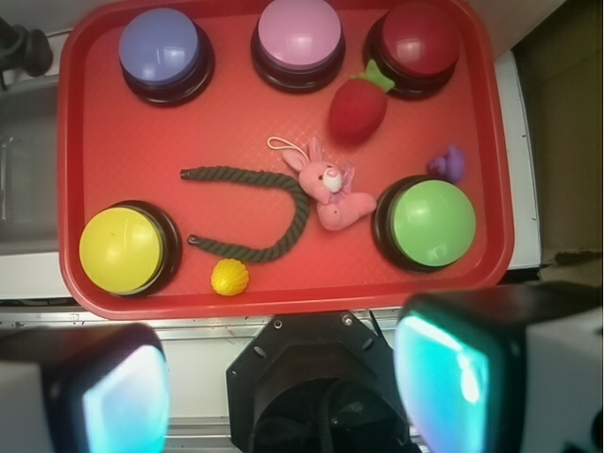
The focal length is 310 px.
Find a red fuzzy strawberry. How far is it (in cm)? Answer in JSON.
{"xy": [359, 109], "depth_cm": 24.4}
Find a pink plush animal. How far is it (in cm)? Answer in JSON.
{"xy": [330, 189], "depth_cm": 25.1}
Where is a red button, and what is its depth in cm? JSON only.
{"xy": [420, 38], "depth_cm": 25.3}
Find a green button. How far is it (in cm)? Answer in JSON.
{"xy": [432, 222], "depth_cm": 24.9}
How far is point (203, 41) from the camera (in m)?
0.266
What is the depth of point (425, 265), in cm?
25.7
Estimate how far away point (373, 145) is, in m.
0.285
